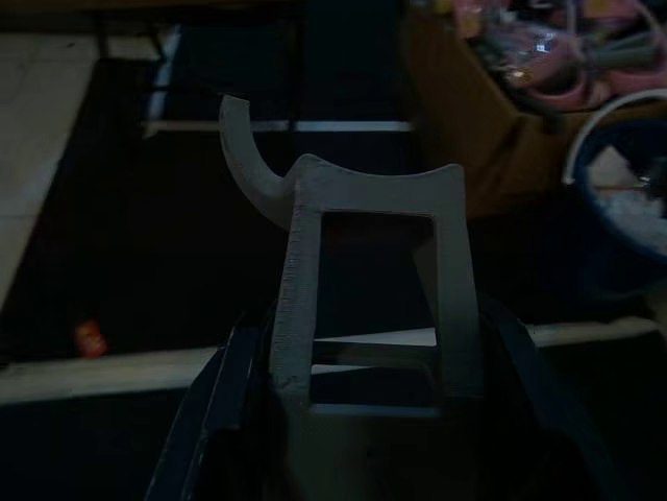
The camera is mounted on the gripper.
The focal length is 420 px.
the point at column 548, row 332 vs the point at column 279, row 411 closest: point at column 279, row 411
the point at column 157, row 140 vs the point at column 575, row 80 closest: point at column 575, row 80
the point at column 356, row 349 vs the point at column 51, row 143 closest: point at column 356, row 349
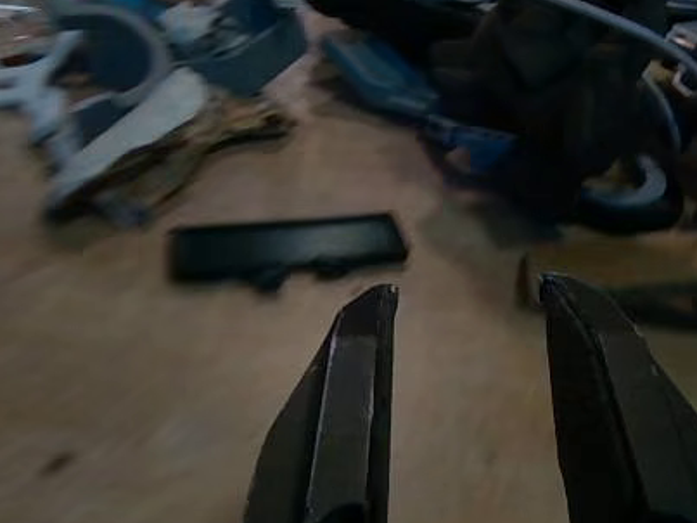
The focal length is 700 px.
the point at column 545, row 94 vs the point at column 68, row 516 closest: point at column 68, row 516
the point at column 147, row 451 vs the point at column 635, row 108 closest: point at column 147, row 451
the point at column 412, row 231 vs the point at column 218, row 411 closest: point at column 218, row 411
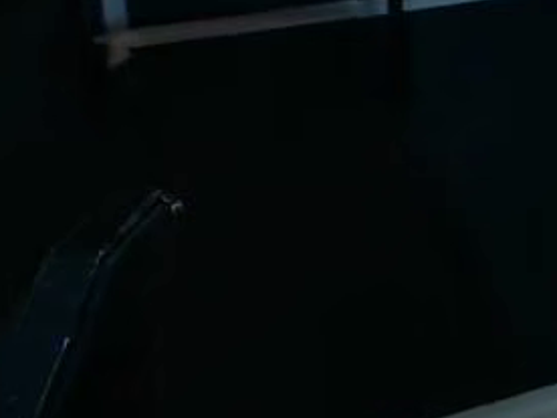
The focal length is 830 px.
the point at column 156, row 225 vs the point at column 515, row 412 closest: point at column 156, row 225
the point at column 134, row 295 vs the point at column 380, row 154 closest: point at column 134, row 295
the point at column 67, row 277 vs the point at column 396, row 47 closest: point at column 67, row 277
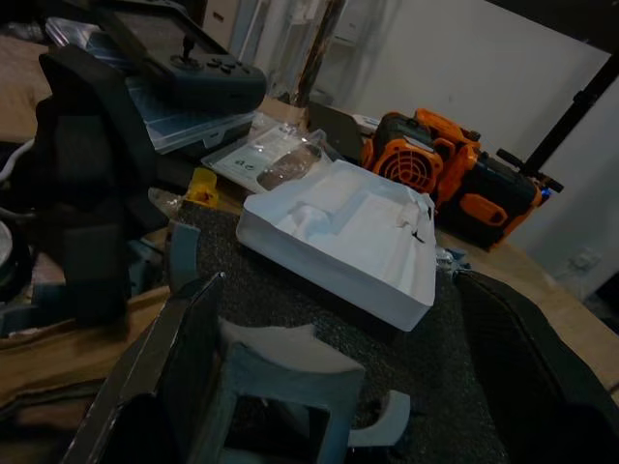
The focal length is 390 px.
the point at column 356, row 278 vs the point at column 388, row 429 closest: point at column 388, row 429
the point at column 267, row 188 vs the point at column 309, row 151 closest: point at column 267, row 188
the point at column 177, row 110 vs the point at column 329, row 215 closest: point at column 329, row 215
